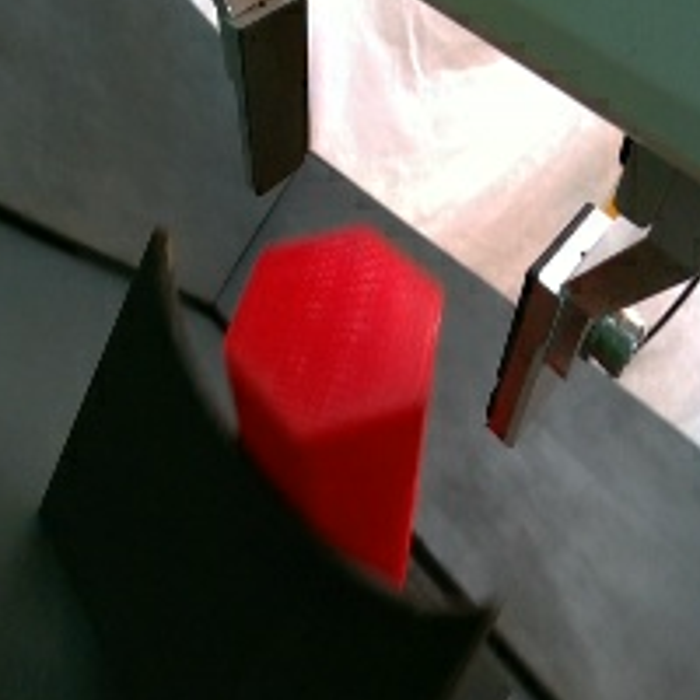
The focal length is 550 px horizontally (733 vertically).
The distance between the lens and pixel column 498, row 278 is 572 mm.
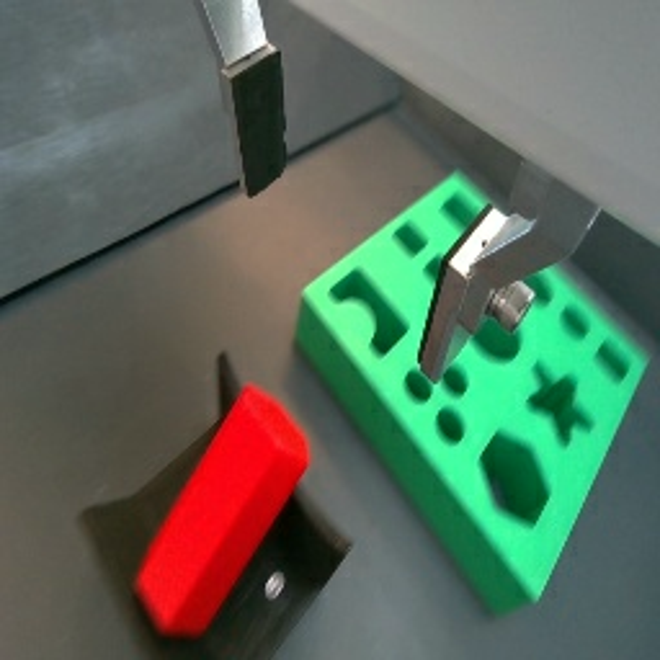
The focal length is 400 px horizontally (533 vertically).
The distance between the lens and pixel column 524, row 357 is 339 mm.
